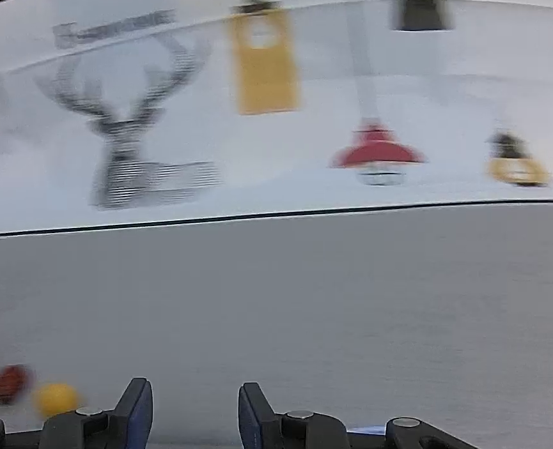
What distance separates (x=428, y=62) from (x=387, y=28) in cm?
5.2

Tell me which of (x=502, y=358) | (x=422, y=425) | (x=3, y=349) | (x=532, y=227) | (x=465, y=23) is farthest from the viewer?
(x=465, y=23)

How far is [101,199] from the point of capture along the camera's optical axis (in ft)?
1.476

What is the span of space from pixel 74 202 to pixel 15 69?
192 millimetres

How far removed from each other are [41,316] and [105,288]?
57mm

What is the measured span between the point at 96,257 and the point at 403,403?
0.276 meters

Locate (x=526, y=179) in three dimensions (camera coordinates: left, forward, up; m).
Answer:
(-0.234, 0.402, 0.047)

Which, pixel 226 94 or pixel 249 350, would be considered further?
pixel 226 94

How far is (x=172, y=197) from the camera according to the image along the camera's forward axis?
1.439ft

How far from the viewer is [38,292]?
0.363 meters

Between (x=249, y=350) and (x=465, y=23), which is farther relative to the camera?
(x=465, y=23)

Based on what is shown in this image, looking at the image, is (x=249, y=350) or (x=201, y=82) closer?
(x=249, y=350)

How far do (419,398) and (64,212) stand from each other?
0.366m

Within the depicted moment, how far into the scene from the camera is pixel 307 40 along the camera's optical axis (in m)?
0.458

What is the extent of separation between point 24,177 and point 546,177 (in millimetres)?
543

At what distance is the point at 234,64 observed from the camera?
1.543ft

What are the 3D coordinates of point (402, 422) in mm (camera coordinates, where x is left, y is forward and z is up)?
(-28, 93, -41)

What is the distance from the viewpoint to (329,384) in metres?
0.278

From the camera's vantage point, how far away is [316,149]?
1.481 ft

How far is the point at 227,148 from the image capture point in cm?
46.5

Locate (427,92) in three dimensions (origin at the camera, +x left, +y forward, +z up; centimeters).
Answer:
(-15.2, 44.8, 13.1)

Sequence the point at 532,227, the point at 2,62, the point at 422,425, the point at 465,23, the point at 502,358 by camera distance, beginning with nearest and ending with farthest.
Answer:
the point at 422,425, the point at 502,358, the point at 532,227, the point at 465,23, the point at 2,62

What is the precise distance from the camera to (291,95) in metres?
0.464
